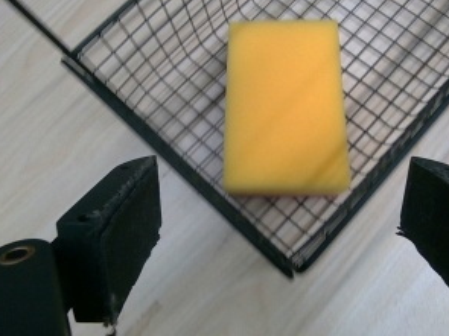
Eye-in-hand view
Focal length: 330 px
The yellow sponge is approximately 6.6 cm in width.
